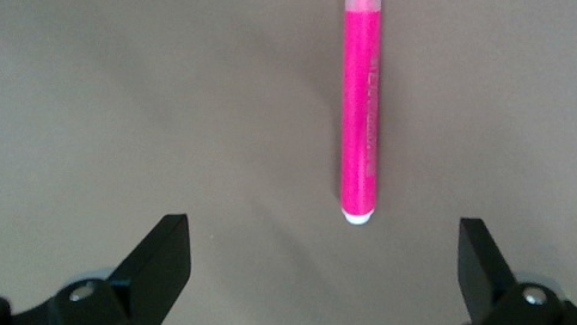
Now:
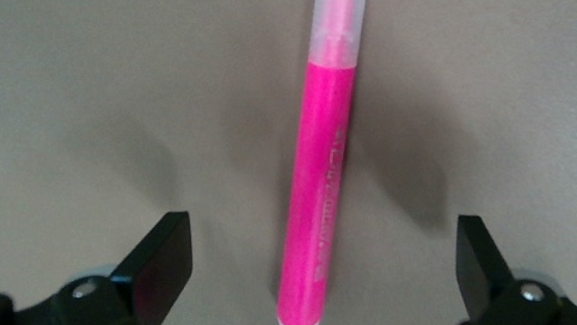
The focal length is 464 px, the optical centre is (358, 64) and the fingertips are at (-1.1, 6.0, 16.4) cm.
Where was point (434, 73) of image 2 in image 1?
[440, 9]
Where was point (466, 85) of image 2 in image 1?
[466, 17]
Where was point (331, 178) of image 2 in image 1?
[371, 95]
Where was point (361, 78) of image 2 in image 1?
[385, 18]
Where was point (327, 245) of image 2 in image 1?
[373, 148]
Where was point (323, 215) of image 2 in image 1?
[367, 124]
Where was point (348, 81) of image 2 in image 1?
[376, 20]
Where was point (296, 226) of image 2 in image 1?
[349, 133]
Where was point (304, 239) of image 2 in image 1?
[355, 142]
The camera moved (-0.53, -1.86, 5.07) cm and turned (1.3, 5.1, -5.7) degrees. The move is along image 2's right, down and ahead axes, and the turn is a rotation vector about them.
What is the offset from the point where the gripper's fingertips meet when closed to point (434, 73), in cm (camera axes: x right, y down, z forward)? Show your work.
Same point in image 1: (440, 9)
Lens distortion: small
Without the rotation = (440, 9) rotated by (-1.3, -5.1, 5.7) degrees = (402, 26)
Shift in y = 26 − 73 = -47 px
Pixels from centre = 26 − 64 = -38 px
Depth = (focal length × move down − pixels from centre × move ahead) / shift = (464 × (-1.86) − (-38) × 5.07) / (-47) = (-863.04 − (-192.66)) / (-47) = -670.38 / (-47) = 14.3 cm
Right of the camera = (x − centre x) × depth / focal length = (434 − 358) × 14.3 / 464 = 2.3 cm
Down from the camera = (y − centre y) × depth / focal length = (73 − 64) × 14.3 / 464 = 0.3 cm
Offset = (right, down, depth) − fingertips = (2.3, 0.3, 14.3) − (-1.1, 6.0, 16.4) = (3.4, -5.7, -2.1) cm
Between the fingers? no
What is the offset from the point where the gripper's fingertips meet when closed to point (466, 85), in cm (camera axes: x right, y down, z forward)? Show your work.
Same point in image 1: (466, 17)
Lens distortion: small
Without the rotation = (466, 17) rotated by (-1.3, -5.1, 5.7) degrees = (427, 37)
Shift in y = 37 − 85 = -48 px
Pixels from centre = 37 − 64 = -27 px
Depth = (focal length × move down − pixels from centre × move ahead) / shift = (464 × (-1.86) − (-27) × 5.07) / (-48) = (-863.04 − (-136.89)) / (-48) = -726.15 / (-48) = 15.1 cm
Right of the camera = (x − centre x) × depth / focal length = (466 − 358) × 15.1 / 464 = 3.5 cm
Down from the camera = (y − centre y) × depth / focal length = (85 − 64) × 15.1 / 464 = 0.7 cm
Offset = (right, down, depth) − fingertips = (3.5, 0.7, 15.1) − (-1.1, 6.0, 16.4) = (4.6, -5.3, -1.3) cm
Between the fingers? no
